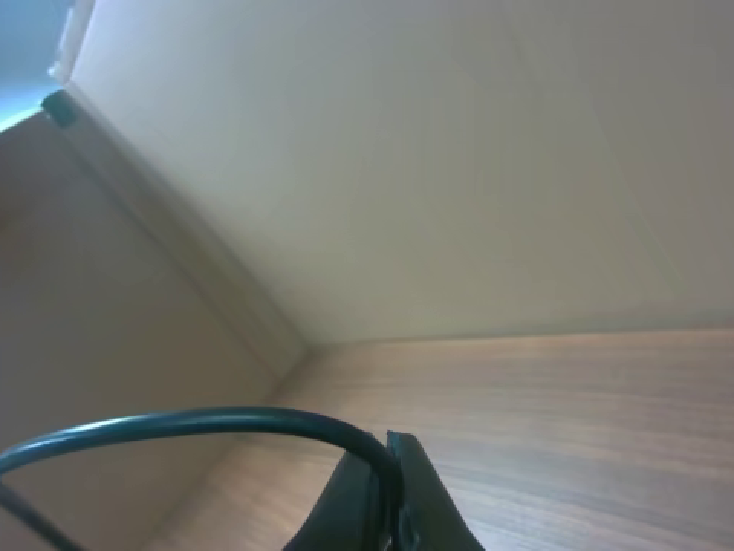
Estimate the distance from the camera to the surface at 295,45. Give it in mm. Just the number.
607
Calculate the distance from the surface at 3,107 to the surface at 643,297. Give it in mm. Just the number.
1157
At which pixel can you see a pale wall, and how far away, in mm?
517,153, 527 mm
